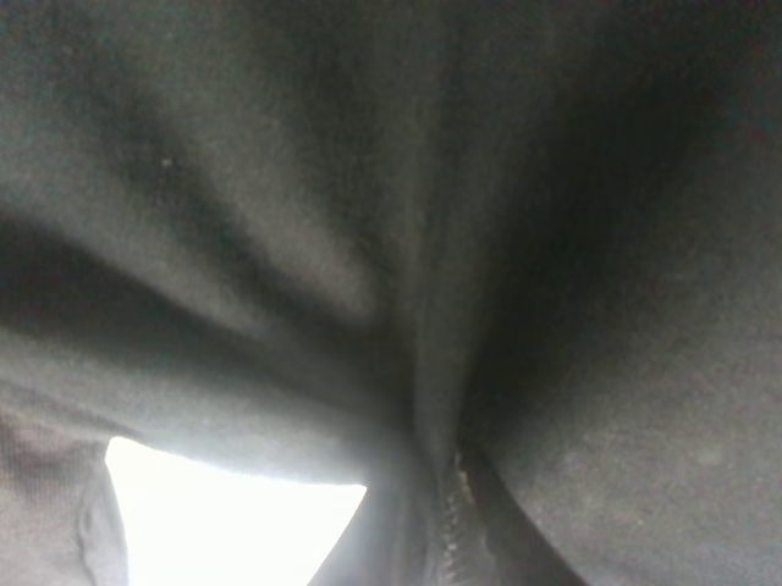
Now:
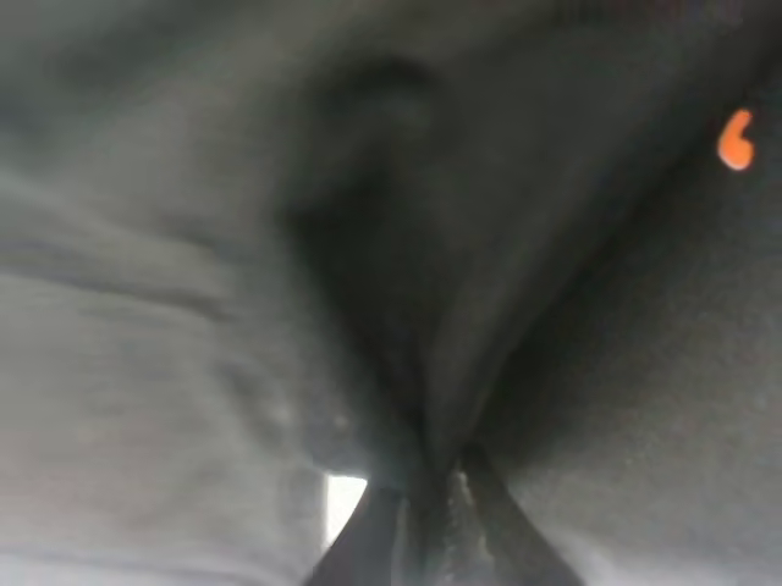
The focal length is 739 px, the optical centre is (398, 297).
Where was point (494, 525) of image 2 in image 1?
on the gripper
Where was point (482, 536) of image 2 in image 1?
on the gripper
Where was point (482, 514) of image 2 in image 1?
on the gripper
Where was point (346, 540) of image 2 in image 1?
on the gripper
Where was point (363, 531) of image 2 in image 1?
on the gripper
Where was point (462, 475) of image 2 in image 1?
on the gripper
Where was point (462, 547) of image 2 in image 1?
on the gripper
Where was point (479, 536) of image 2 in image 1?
on the gripper
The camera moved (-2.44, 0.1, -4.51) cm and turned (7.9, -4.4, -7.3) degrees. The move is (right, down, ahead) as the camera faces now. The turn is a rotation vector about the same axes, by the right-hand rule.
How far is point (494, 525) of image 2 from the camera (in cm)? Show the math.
Match in image 1: it moves with the camera, so can't triangulate
Depth ~ 9.4 cm
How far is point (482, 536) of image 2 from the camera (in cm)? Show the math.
Match in image 1: it moves with the camera, so can't triangulate
Depth ~ 9.1 cm
